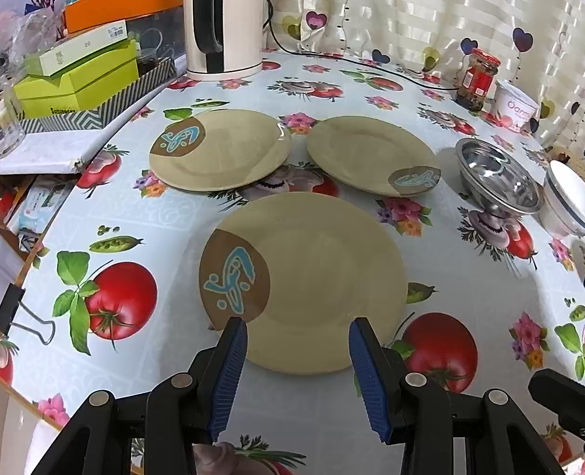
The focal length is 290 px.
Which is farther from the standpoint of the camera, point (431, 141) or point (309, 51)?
point (309, 51)

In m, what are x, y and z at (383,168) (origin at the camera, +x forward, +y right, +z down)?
(0.287, 0.096, -0.073)

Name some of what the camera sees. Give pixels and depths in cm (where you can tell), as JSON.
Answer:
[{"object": "binder clip", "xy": [13, 308]}, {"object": "steel bowl", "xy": [498, 182], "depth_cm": 29.3}, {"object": "kettle", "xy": [223, 19], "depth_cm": 35.0}]

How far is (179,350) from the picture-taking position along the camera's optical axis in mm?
169

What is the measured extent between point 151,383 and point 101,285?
0.306ft

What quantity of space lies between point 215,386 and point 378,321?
13.5 cm

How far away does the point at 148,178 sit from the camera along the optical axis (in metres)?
0.270

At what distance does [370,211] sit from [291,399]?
6.88 inches

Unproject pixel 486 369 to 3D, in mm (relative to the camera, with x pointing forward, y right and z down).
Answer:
(166, 149, 100)

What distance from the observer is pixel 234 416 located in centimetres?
14.6

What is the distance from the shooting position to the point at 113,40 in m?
0.309

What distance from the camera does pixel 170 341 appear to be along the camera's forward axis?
0.564 feet

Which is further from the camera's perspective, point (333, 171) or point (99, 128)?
point (99, 128)

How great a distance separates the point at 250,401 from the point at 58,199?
0.699 meters

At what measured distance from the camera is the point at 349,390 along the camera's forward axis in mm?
160

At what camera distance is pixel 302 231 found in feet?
0.755

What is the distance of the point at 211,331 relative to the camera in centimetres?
18.0
